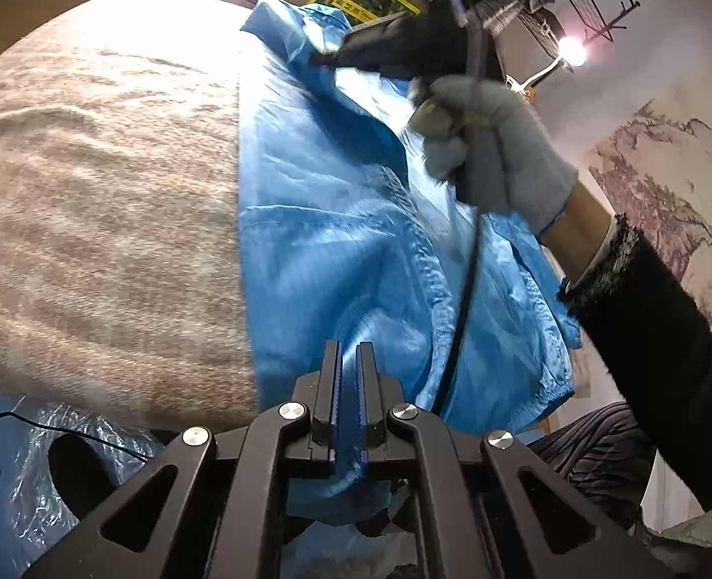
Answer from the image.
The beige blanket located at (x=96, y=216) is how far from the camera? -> 12.3 cm
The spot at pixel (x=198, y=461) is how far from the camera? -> 5.8 cm
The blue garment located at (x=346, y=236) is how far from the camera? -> 20.2 cm
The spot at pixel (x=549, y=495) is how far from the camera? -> 5.0 cm
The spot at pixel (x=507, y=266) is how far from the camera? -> 40.2 cm
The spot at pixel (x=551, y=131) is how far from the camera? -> 134.2 cm
